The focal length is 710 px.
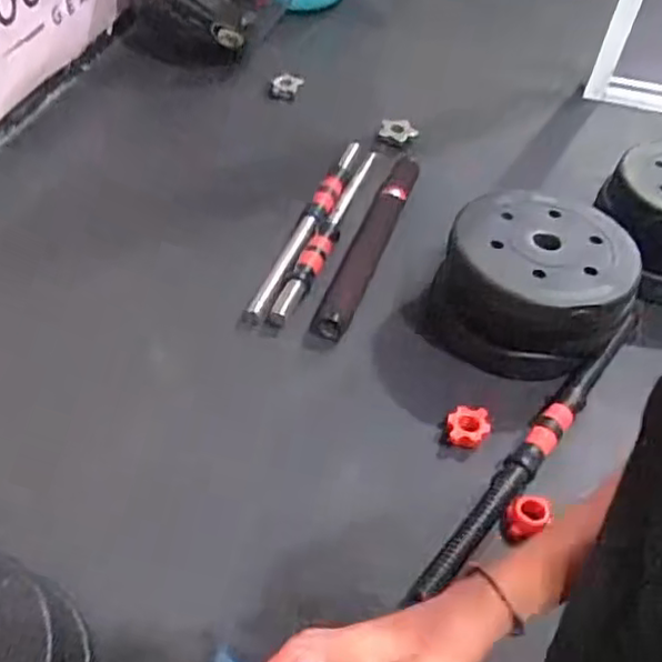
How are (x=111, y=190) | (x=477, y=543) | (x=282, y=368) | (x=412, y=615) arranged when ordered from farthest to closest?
(x=111, y=190) > (x=282, y=368) > (x=477, y=543) > (x=412, y=615)

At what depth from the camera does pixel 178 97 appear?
4.098 ft

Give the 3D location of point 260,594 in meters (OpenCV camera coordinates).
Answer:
(-0.077, 0.289, 0.766)

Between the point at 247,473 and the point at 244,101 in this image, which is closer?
the point at 247,473

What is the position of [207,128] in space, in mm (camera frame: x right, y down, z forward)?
(-229, -374, 1308)

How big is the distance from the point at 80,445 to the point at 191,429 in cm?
12.1

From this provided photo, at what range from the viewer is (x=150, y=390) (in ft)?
2.49

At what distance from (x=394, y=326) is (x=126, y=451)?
36.0cm

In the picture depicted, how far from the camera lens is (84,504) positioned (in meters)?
0.75

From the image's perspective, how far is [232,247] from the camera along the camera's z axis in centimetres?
144.8

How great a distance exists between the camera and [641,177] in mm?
961

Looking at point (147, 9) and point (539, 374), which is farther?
point (147, 9)

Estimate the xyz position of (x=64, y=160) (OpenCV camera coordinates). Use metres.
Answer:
(-0.500, -0.320, 1.321)

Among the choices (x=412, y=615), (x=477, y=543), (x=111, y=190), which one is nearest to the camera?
(x=412, y=615)

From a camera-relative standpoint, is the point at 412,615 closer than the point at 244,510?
Yes

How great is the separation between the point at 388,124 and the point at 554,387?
22.88 inches

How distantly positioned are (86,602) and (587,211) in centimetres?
74.1

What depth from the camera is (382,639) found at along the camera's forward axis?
0.45 m

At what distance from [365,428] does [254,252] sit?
75.1cm

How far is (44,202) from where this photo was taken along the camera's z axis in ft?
4.23

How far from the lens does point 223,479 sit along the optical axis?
771 mm

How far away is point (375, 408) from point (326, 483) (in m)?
0.11

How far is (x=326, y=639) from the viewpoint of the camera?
46.0 cm
